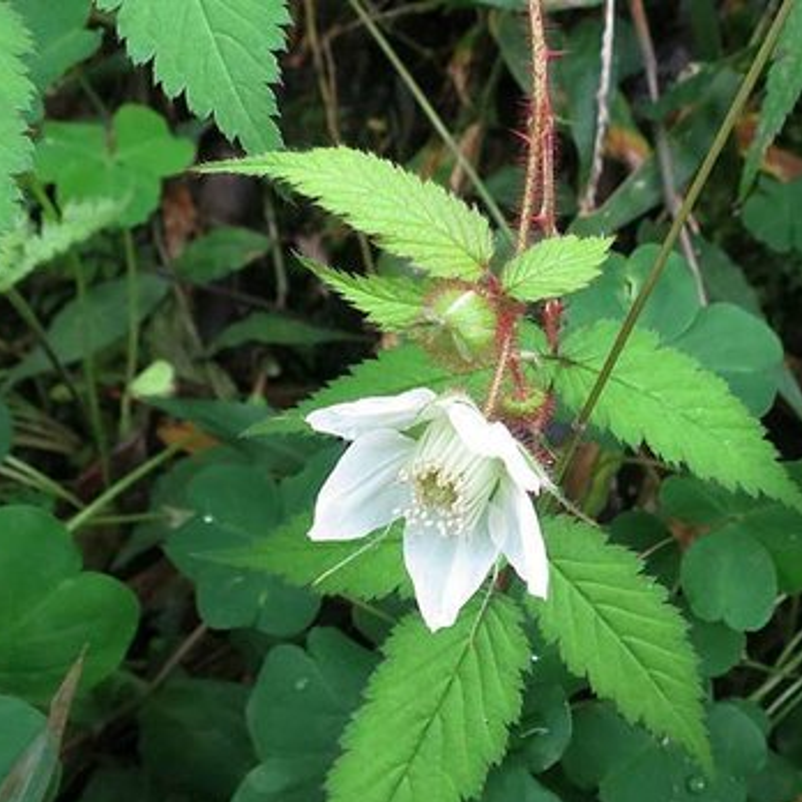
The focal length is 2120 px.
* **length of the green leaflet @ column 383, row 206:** 4 centimetres
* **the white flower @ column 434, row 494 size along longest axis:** 4 centimetres
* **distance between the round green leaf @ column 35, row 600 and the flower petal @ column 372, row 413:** 10 centimetres
